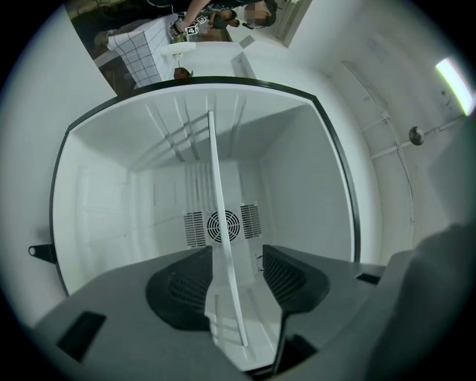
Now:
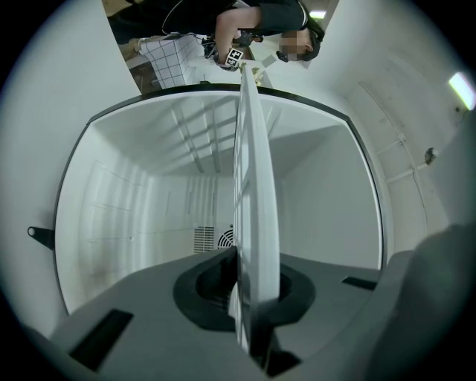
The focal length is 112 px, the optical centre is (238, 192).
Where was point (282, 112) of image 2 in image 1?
[248, 99]
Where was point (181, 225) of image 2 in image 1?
[171, 214]
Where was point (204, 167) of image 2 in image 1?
[184, 157]
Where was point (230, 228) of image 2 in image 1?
[216, 210]
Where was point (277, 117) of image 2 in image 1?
[243, 104]
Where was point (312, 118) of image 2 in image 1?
[277, 101]
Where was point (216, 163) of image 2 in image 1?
[195, 153]
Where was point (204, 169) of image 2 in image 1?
[185, 158]
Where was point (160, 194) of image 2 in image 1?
[146, 189]
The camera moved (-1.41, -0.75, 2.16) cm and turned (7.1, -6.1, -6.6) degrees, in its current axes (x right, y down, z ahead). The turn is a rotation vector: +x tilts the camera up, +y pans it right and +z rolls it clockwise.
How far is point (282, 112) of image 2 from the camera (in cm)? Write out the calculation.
Same point in image 1: (248, 99)
Lens distortion: too large to triangulate
Estimated depth ~ 12.0 cm
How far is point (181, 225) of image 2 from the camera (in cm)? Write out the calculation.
Same point in image 1: (171, 214)
Lens distortion: too large to triangulate
Estimated depth ~ 24.8 cm
